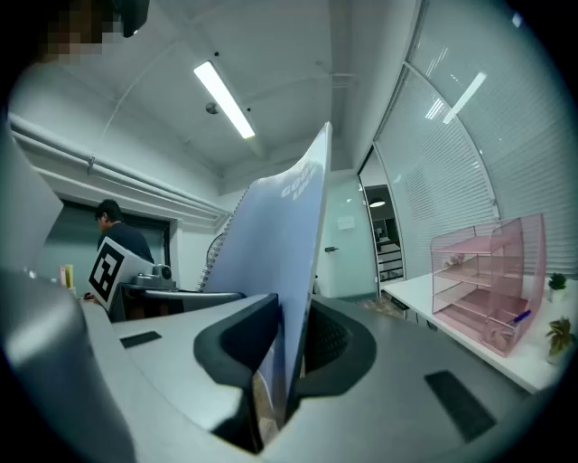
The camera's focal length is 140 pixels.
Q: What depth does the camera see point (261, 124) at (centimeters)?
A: 218 cm
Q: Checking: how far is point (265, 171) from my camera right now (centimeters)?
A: 287 cm
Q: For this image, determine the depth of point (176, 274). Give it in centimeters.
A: 180 cm
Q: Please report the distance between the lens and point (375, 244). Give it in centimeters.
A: 213 cm
